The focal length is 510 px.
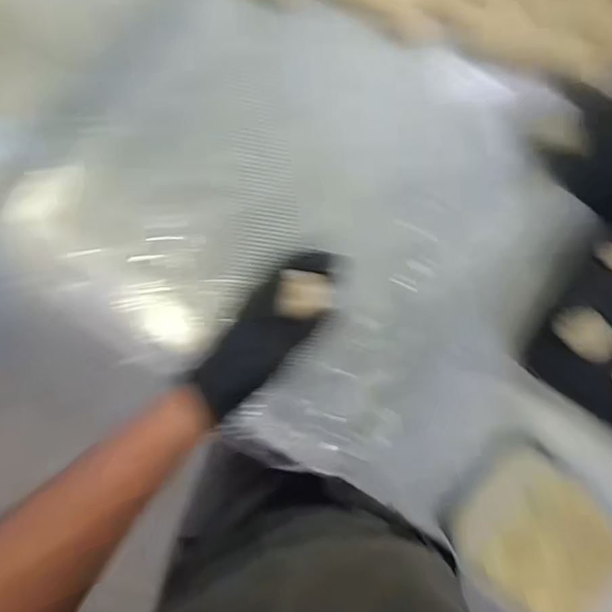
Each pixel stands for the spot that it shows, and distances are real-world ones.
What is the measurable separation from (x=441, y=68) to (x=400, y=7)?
66 mm

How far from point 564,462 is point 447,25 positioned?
0.475 meters

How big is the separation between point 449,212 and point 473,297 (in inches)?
3.60

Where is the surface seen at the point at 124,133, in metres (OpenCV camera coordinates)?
(-0.171, -0.166, 0.486)

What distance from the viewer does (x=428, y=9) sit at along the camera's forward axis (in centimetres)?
44.4

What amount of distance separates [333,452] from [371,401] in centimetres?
6.1

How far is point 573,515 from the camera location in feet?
1.826

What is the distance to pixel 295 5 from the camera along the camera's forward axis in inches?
18.07

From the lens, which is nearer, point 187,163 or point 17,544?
point 17,544

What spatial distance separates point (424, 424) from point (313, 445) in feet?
0.391

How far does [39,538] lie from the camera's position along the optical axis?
35.6 cm

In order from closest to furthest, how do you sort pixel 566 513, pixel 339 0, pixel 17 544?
pixel 17 544 < pixel 339 0 < pixel 566 513

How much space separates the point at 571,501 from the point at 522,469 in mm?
58

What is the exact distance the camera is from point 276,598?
33.2 cm

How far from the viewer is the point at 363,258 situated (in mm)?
493

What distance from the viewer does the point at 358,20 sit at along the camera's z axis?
454 millimetres

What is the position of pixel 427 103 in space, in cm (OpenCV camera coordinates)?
(11.8, -19.7, 46.9)

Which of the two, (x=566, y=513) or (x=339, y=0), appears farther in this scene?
(x=566, y=513)

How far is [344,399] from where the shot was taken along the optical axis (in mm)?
502

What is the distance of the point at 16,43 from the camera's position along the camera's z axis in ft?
1.873

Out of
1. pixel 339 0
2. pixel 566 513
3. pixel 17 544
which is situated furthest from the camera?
pixel 566 513

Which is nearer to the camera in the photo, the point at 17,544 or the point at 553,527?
the point at 17,544

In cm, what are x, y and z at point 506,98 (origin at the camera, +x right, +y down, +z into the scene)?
(19.3, -20.0, 45.9)
